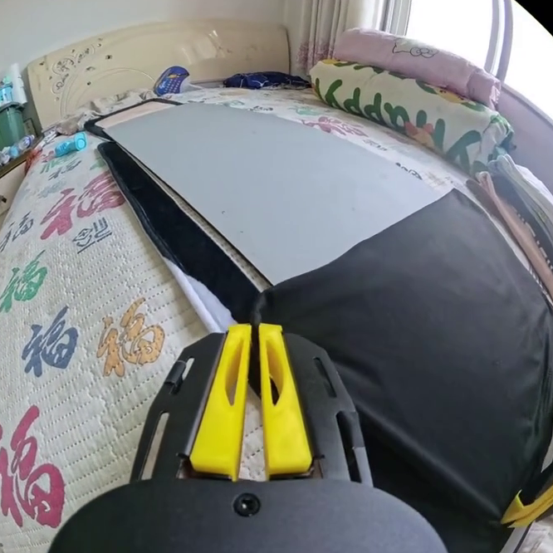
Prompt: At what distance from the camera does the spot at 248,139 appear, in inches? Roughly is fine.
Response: 24in.

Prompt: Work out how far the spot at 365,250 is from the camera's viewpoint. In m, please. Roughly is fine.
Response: 0.33m.

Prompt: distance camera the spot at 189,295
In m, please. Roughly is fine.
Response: 0.25m.

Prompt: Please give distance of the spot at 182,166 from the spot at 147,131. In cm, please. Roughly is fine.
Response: 48cm.

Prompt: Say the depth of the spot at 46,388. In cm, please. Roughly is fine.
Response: 16cm.

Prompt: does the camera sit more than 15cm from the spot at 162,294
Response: Yes.

